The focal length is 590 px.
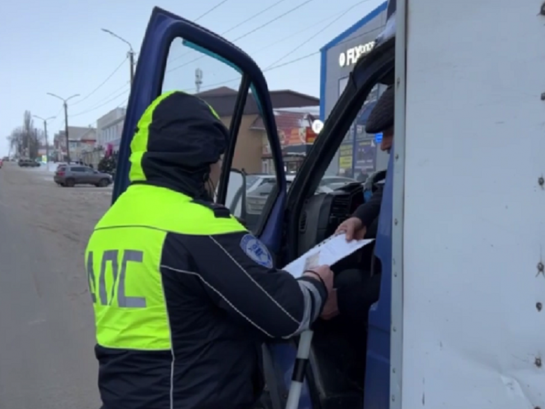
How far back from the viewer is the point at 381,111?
2.19 meters

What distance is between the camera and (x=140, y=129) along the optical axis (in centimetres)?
178

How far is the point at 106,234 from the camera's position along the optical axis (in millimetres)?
1782

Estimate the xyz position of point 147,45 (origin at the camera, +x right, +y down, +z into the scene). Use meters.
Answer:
(-0.49, -0.62, 2.33)

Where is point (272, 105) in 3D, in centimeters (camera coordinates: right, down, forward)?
(0, -50, 303)

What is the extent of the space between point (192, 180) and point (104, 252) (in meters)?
0.34

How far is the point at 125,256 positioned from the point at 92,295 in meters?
0.27

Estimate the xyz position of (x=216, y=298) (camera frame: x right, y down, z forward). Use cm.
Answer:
(-15, 26, 162)

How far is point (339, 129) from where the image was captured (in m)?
2.61

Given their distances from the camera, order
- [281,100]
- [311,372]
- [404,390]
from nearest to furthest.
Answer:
[404,390]
[311,372]
[281,100]

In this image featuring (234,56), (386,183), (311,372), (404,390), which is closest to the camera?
(404,390)

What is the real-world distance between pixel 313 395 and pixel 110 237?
1.04 metres

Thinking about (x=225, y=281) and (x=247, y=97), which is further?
(x=247, y=97)

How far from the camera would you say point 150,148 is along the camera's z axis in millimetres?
1740

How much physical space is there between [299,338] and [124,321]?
682 mm

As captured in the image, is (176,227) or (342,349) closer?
(176,227)

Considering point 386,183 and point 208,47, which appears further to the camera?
point 208,47

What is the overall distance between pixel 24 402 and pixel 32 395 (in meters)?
0.11

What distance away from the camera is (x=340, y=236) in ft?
7.16

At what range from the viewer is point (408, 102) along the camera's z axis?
1.51 metres

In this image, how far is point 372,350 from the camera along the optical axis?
72.6 inches

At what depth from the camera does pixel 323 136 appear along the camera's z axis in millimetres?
2623

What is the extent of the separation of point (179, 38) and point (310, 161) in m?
0.78
